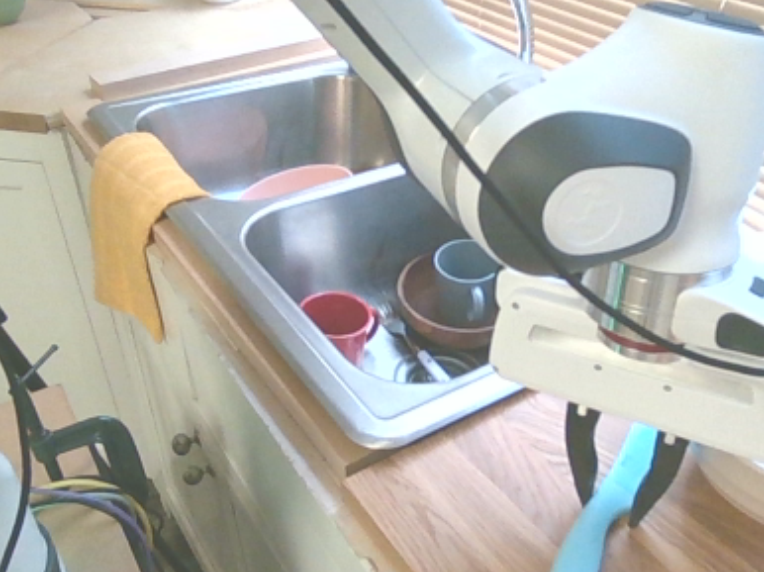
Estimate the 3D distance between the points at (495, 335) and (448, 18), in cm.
20.8
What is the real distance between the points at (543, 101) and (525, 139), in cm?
2.3
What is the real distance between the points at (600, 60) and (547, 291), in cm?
16.6
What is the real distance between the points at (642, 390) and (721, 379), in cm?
4.9
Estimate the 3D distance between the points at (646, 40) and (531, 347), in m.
0.217
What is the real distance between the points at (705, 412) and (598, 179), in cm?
19.4
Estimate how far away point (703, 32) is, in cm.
36.6
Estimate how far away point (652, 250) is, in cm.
41.9
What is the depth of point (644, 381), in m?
0.488
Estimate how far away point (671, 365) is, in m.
0.476
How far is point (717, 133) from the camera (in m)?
0.383
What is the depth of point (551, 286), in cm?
50.7
